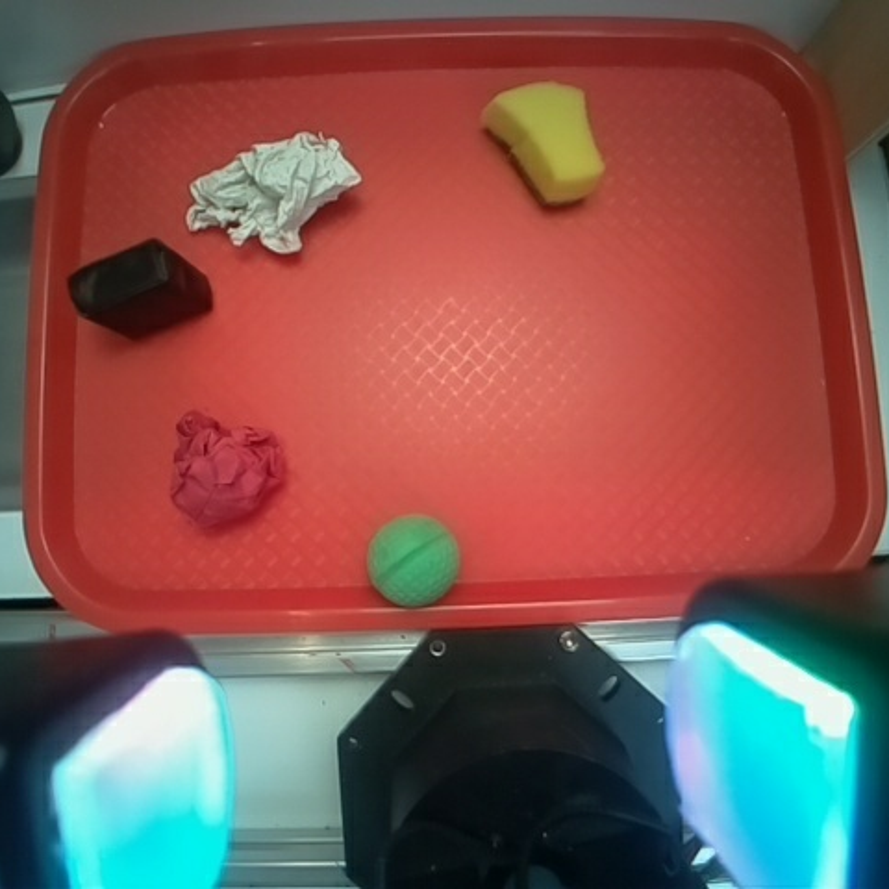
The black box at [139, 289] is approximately 53 mm in width.
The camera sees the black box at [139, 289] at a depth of 256 mm.
